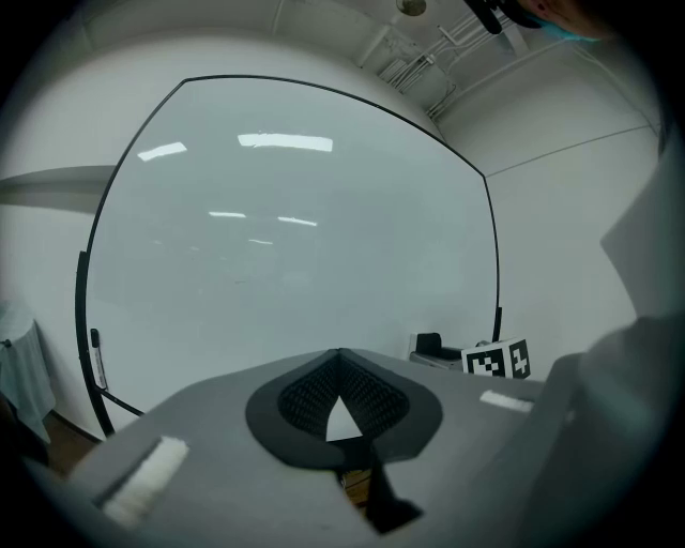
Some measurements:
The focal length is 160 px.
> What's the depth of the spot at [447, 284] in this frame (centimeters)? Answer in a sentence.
The camera is separated from the spot at [447, 284] by 36.3 centimeters.
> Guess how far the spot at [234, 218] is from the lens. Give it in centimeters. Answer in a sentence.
The camera is separated from the spot at [234, 218] by 22.8 centimeters.
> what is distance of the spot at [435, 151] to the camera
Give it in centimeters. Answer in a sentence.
The z-distance from the camera to the spot at [435, 151] is 41.3 centimeters.
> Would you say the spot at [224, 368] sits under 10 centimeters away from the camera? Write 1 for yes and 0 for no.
0
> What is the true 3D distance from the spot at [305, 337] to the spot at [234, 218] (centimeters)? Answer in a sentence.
From the spot at [305, 337] to the spot at [234, 218] it is 22.6 centimeters.
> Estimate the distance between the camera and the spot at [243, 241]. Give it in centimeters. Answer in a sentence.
The distance from the camera to the spot at [243, 241] is 23.1 centimeters.
